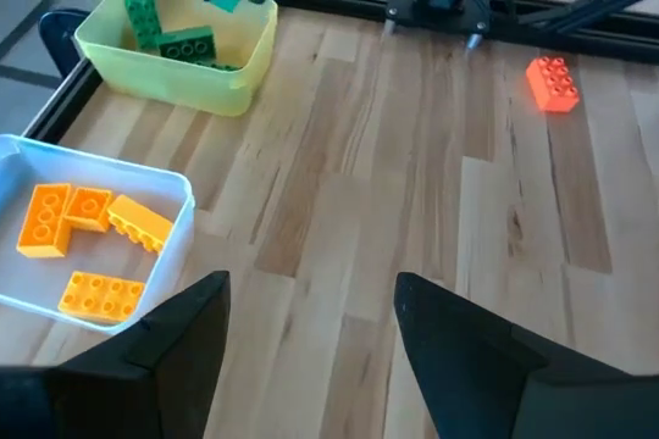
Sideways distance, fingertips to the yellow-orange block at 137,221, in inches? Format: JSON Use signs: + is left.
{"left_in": 5.2}
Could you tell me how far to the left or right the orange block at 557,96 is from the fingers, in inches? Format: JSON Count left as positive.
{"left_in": -10.9}
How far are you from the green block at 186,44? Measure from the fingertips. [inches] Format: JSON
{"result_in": 16.4}
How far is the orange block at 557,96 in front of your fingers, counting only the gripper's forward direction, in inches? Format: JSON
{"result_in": 13.4}
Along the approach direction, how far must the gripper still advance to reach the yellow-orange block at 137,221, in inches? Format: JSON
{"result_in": 8.2}
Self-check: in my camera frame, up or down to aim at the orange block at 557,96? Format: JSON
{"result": "up"}
